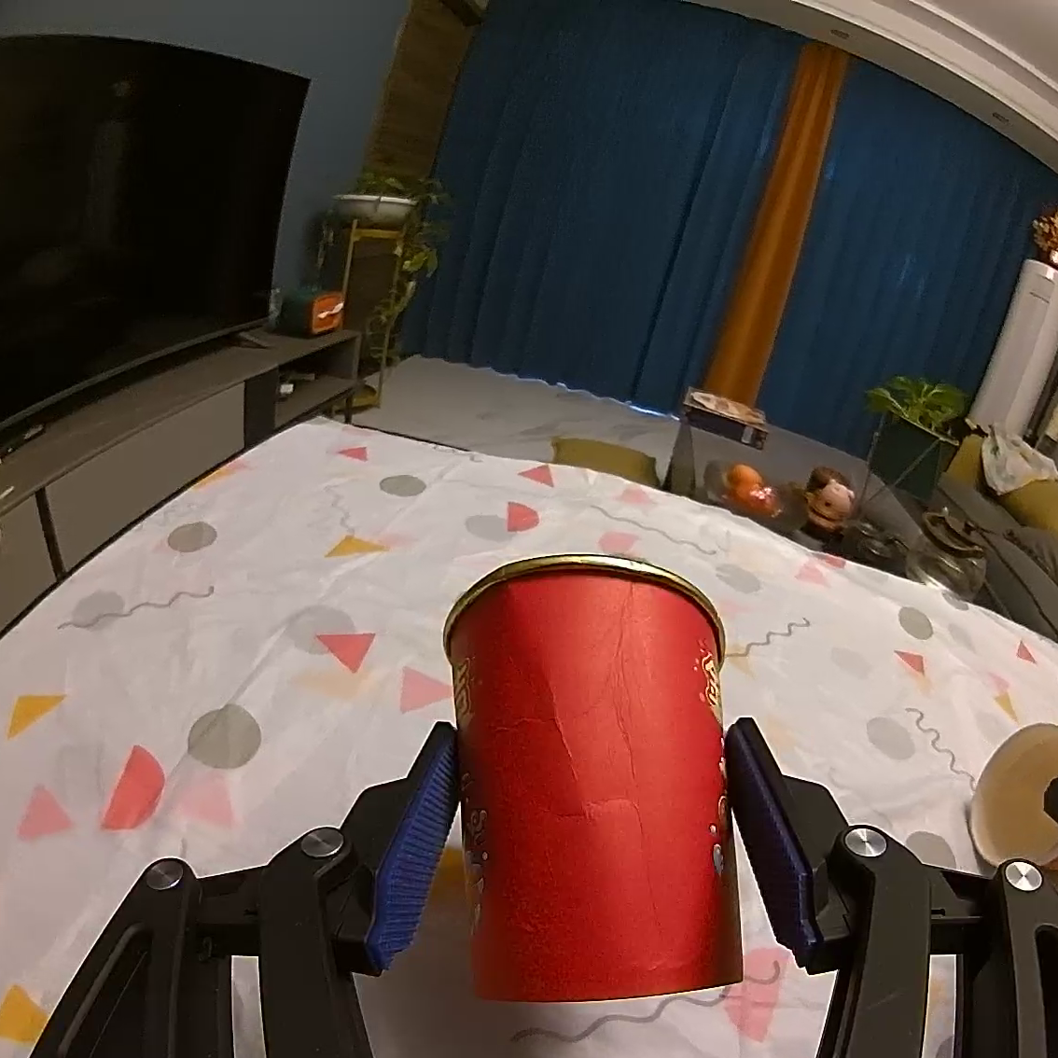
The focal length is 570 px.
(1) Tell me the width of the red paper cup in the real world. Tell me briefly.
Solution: Maybe 5.1 centimetres.
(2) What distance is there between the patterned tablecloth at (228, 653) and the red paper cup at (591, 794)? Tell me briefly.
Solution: About 19.4 centimetres apart.
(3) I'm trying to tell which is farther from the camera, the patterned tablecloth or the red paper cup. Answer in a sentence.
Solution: The more distant is the patterned tablecloth.
